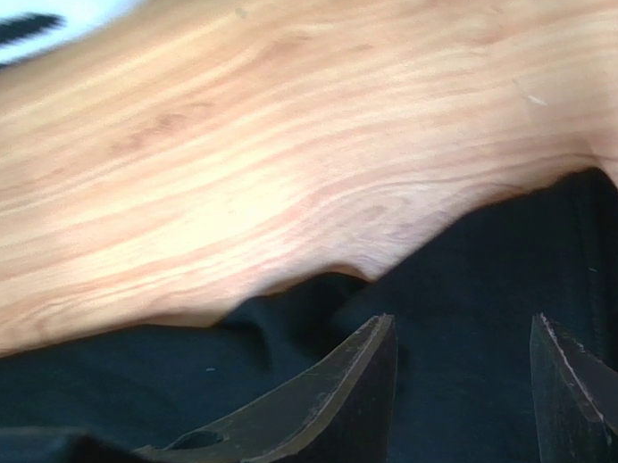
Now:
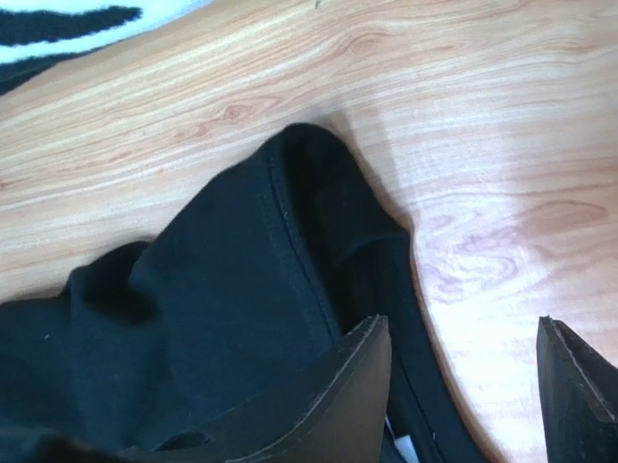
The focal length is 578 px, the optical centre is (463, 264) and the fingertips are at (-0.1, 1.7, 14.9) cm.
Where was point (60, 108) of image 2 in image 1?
out of view
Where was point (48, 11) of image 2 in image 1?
out of view
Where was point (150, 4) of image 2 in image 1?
[70, 11]
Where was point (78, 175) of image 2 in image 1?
[10, 195]
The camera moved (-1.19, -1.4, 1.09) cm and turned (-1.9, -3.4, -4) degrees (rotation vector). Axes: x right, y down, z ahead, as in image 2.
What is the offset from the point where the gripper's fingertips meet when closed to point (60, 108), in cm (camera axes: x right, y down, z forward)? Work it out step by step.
Match in image 1: out of view, so can't triangulate
Estimated depth ≈ 25.8 cm
Right of the camera ≈ -18.2 cm
Down from the camera ≈ -7.1 cm
From the fingertips = (right, down, depth) − fingertips = (-18.2, -7.1, 25.8) − (-0.1, 1.7, 14.9) = (-18.1, -8.8, 10.9) cm
Between the fingers? no
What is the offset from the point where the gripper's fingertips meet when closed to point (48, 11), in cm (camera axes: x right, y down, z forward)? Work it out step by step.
Match in image 1: out of view, so can't triangulate
Estimated depth ≈ 14.2 cm
Right of the camera = (x − centre x) × depth / focal length = (48 − 463) × 14.2 / 578 = -10.2 cm
Down from the camera = (y − centre y) × depth / focal length = (11 − 264) × 14.2 / 578 = -6.2 cm
From the fingertips = (right, down, depth) − fingertips = (-10.2, -6.2, 14.2) − (-0.1, 1.7, 14.9) = (-10.1, -7.9, -0.7) cm
Between the fingers? no
